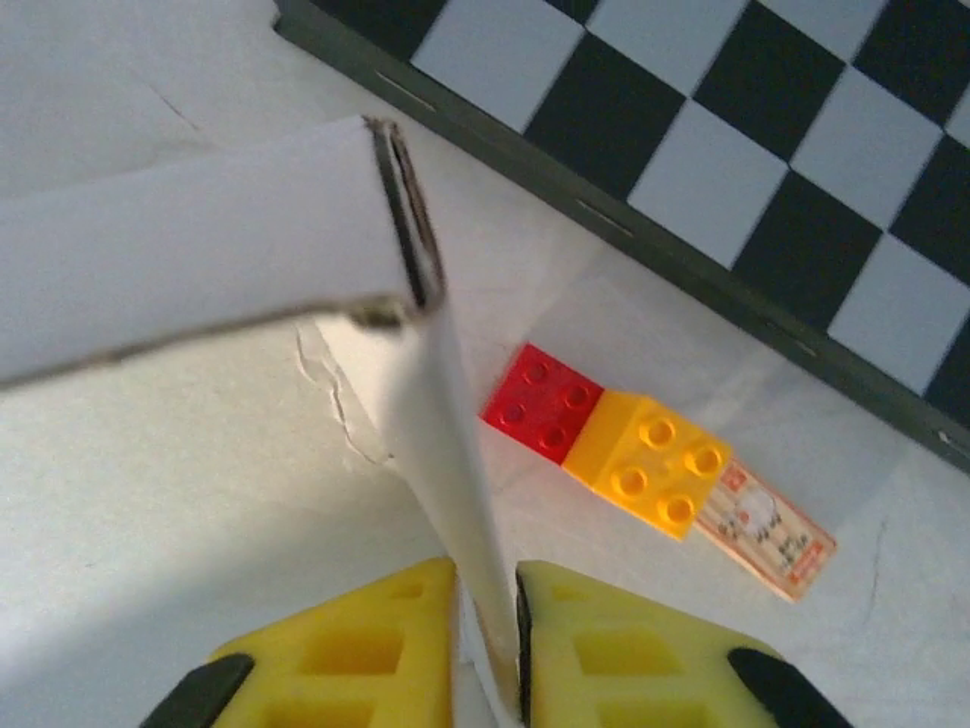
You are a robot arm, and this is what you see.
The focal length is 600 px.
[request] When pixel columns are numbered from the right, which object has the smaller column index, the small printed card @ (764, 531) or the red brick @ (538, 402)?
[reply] The small printed card.
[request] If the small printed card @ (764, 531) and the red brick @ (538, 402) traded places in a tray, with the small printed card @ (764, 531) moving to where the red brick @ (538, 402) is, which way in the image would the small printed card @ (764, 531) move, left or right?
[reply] Left.
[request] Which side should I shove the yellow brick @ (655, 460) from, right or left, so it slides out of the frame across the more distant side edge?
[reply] Right.
